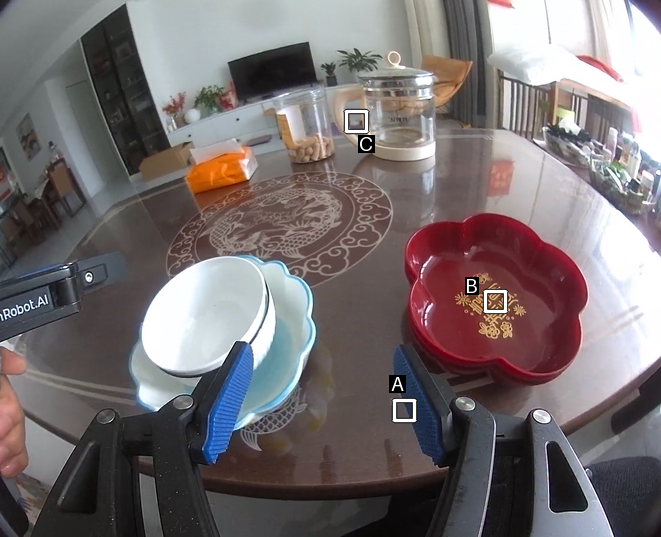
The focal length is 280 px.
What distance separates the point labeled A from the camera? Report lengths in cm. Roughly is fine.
19
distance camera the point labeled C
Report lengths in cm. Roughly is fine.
221
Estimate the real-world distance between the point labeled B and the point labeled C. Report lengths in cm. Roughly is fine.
239
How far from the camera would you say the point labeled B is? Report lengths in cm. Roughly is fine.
22
